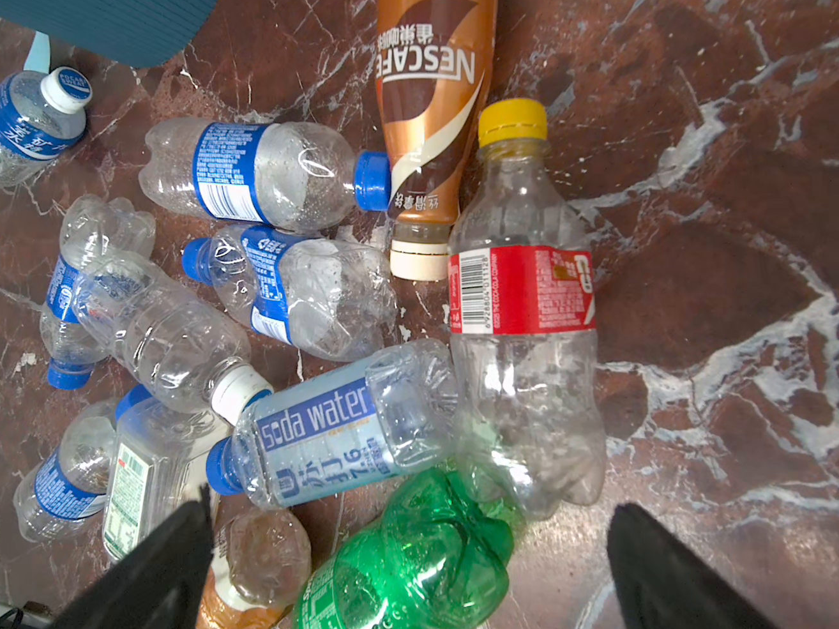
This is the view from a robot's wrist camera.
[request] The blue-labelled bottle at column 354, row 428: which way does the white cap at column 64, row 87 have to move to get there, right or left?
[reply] right
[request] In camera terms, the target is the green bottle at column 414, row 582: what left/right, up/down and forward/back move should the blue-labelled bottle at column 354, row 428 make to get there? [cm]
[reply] right by 3 cm, down by 5 cm, back by 2 cm
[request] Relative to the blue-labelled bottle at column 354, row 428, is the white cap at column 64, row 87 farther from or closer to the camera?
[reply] farther
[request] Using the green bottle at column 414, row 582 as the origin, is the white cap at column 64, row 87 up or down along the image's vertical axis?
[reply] up
